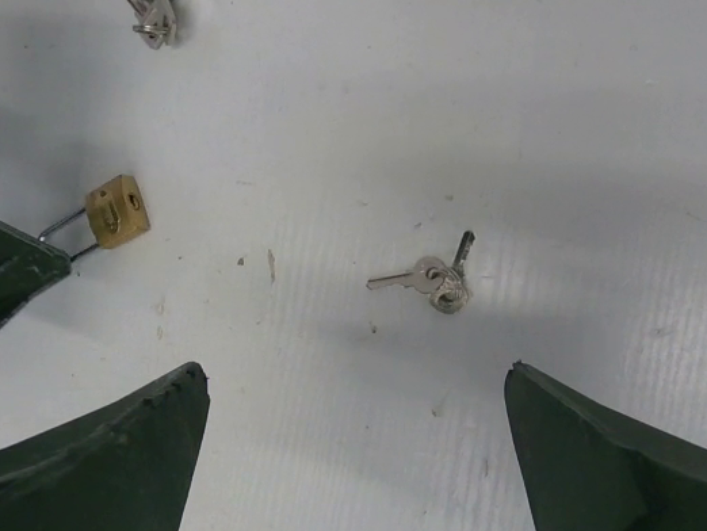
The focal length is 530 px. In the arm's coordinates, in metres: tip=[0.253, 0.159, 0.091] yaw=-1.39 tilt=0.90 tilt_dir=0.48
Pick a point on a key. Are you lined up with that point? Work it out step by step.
Key: at (424, 278)
Going straight down, the gripper lands at: (422, 349)
Gap right in the image ≈ 0.001 m
Gap up in the image ≈ 0.029 m
Image right, in the arm's axes = (cos(yaw), sin(yaw)) = (cos(-1.39), sin(-1.39)) = (0.180, -0.984)
Image up, in the arm's axes = (-sin(yaw), cos(yaw)) = (0.984, 0.180)
Move = gap right × image right + gap up × image up = 0.001 × (0.180, -0.984) + 0.029 × (0.984, 0.180) = (0.029, 0.004) m
Target = tip + move = (0.253, 0.159) + (0.029, 0.004) = (0.282, 0.163) m
Length of the move = √(0.029² + 0.004²) = 0.029 m
Lined up (within 0.02 m)? 0.029 ≥ 0.02, so no
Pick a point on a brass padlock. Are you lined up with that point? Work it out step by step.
Brass padlock: at (114, 207)
Going straight down, the gripper lands at: (422, 349)
Gap right in the image ≈ -0.152 m
Gap up in the image ≈ 0.065 m
Image right, in the arm's axes = (cos(yaw), sin(yaw)) = (cos(-1.39), sin(-1.39)) = (0.180, -0.984)
Image up, in the arm's axes = (-sin(yaw), cos(yaw)) = (0.984, 0.180)
Move = gap right × image right + gap up × image up = -0.152 × (0.180, -0.984) + 0.065 × (0.984, 0.180) = (0.037, 0.161) m
Target = tip + move = (0.253, 0.159) + (0.037, 0.161) = (0.290, 0.320) m
Length of the move = √(0.037² + 0.161²) = 0.165 m
Lined up (within 0.02 m)? 0.165 ≥ 0.02, so no
